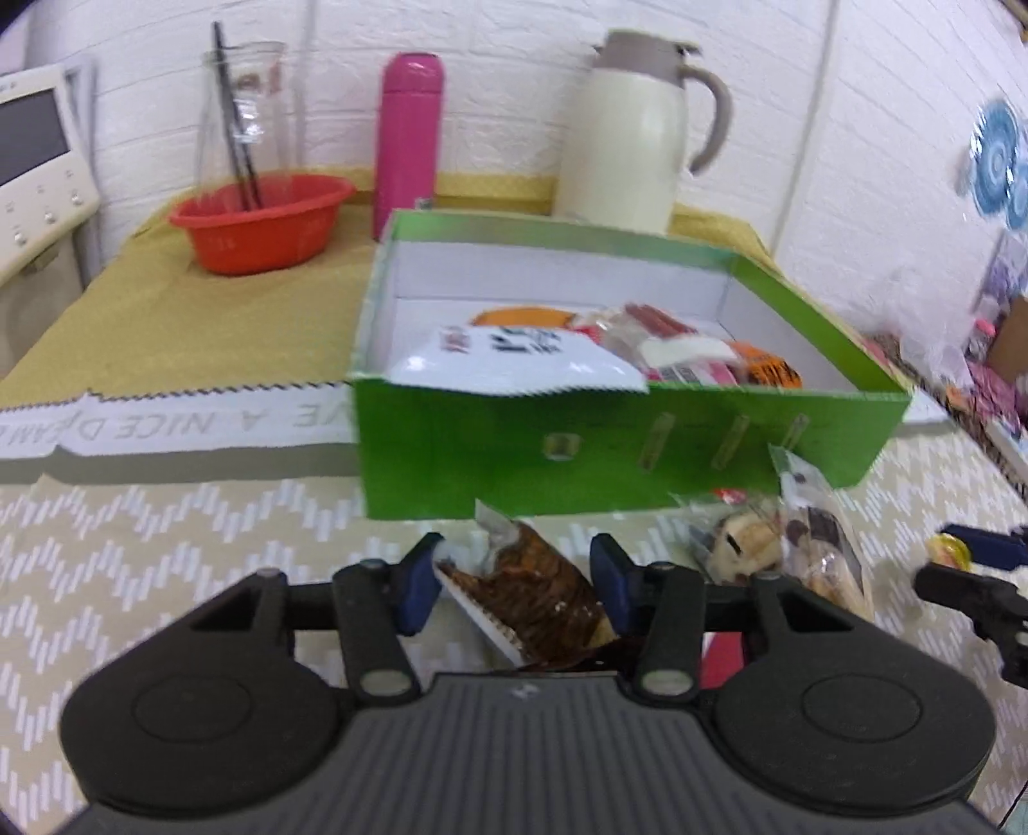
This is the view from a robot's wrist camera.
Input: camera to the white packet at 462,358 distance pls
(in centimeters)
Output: Depth: 15.2cm.
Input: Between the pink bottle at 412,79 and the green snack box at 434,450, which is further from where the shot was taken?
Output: The pink bottle is further away.
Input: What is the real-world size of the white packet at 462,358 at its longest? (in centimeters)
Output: That's around 7.5cm.
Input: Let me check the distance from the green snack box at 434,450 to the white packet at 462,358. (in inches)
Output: Roughly 1.4in in a straight line.
